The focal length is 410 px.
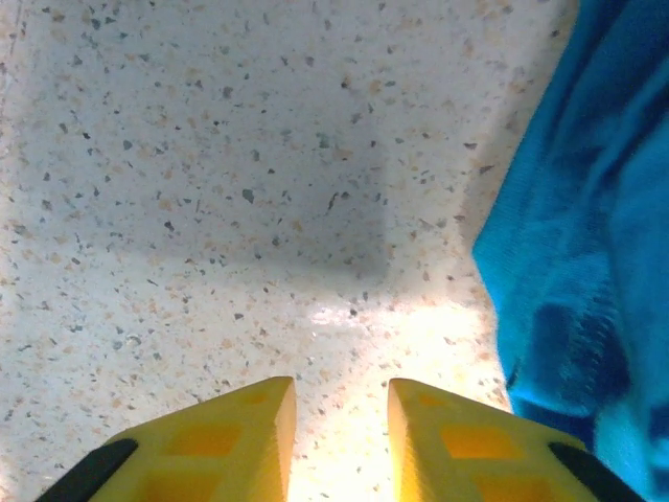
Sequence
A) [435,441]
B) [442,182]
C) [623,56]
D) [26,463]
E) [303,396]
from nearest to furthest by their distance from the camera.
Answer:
[435,441], [623,56], [442,182], [303,396], [26,463]

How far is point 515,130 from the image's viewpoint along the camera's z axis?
0.345 ft

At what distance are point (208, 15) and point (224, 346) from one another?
9.9 centimetres

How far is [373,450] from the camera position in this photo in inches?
5.60

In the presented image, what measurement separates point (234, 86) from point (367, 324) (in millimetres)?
80

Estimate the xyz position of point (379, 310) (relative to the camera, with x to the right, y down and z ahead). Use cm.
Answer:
(1.4, 1.8, 12.6)

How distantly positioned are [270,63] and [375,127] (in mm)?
33

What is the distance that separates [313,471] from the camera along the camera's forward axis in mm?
149

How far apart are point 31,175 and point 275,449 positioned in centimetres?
11.7

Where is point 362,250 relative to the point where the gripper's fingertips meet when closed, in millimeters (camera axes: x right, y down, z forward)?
(7, -34, 27)

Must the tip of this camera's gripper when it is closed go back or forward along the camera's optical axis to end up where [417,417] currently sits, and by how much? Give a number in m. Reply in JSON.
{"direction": "back", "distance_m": 0.023}

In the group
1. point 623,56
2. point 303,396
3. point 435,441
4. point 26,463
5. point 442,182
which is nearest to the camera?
point 435,441

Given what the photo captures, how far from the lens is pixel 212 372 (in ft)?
0.461

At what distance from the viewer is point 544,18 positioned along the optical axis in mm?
97

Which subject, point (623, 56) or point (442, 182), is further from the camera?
point (442, 182)

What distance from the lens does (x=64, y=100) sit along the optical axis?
118 mm

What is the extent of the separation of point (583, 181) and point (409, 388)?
0.065 m

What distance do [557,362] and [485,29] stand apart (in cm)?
8.6

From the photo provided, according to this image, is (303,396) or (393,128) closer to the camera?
(393,128)

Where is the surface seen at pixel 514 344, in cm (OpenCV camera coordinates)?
(5.1, 2.7, 11.4)

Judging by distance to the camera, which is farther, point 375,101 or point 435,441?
point 375,101

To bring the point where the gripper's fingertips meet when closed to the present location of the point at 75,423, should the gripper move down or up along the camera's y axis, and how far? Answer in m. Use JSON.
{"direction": "down", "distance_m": 0.033}

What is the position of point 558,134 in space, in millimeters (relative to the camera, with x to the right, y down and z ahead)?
(55, -28, 99)

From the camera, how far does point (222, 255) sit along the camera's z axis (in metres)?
0.126

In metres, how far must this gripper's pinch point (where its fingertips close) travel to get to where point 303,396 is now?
0.050

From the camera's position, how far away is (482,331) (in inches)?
4.86

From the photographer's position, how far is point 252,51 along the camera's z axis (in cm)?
10.7
